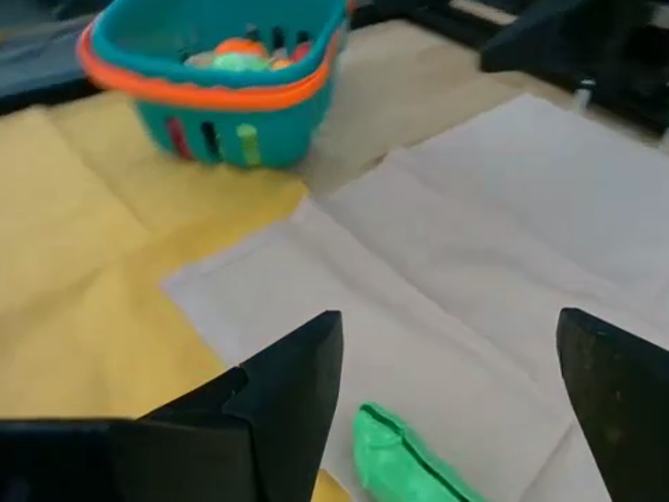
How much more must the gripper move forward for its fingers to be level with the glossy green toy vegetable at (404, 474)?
0.048 meters

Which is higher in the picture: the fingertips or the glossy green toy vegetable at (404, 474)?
the fingertips

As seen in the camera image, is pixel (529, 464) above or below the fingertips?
below

